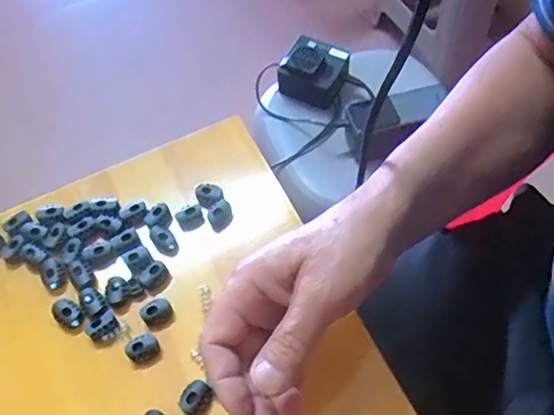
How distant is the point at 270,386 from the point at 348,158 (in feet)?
1.508

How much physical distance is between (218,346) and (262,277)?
0.045 meters

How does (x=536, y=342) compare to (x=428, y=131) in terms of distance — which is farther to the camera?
(x=536, y=342)

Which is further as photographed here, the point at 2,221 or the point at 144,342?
the point at 2,221

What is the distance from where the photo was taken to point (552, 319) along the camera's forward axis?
42.7cm

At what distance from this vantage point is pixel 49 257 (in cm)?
42.5

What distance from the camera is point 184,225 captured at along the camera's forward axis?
1.420 feet

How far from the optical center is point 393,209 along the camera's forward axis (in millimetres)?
324

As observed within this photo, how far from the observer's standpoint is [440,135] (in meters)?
0.372

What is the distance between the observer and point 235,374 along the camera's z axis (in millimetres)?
307

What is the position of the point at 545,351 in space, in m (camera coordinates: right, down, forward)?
(0.202, 0.108, 0.423)

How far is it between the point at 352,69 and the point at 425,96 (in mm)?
114

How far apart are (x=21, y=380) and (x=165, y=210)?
0.156m

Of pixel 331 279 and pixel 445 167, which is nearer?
pixel 331 279

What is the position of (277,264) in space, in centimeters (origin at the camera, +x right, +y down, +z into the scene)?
(0.0, 3.1, 30.7)

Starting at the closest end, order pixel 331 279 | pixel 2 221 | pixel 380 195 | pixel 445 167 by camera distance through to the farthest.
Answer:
1. pixel 331 279
2. pixel 380 195
3. pixel 445 167
4. pixel 2 221

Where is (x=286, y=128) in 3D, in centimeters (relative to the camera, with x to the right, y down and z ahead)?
(1.3, -10.4, 74.2)

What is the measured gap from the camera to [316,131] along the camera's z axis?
29.00 inches

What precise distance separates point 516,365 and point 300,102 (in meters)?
0.445

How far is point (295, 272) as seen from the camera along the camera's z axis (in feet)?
1.004

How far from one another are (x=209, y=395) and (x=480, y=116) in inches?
10.30

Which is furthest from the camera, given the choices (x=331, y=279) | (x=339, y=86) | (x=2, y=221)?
(x=339, y=86)

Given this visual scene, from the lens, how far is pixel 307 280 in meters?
0.296
